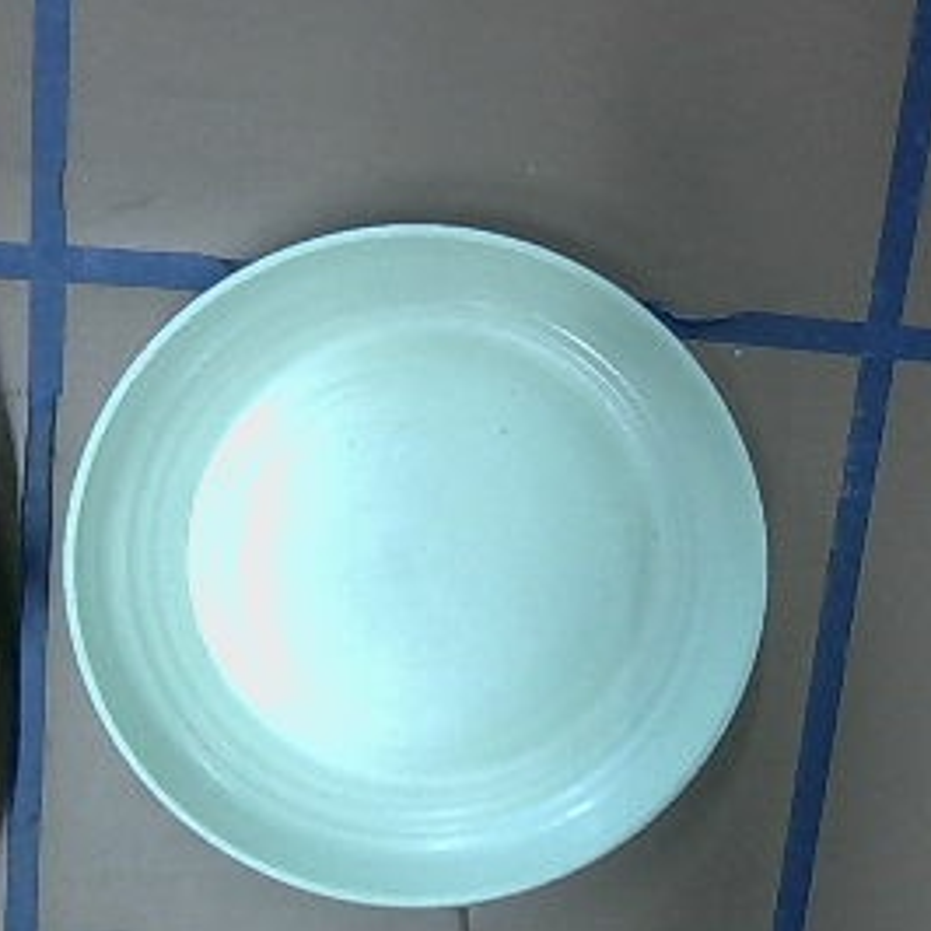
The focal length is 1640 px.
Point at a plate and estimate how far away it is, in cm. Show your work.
Position in the image: (418, 582)
Edge pixels: (64, 565), (764, 565)
Size in pixels = 764 - 64 = 700 px
Real size ≈ 19.6 cm
Distance = focal length × real size / size in pixels = 1640 × 19.6 / 700 = 45.9 cm
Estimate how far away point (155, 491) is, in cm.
46.4
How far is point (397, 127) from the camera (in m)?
0.46
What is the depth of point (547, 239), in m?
0.46
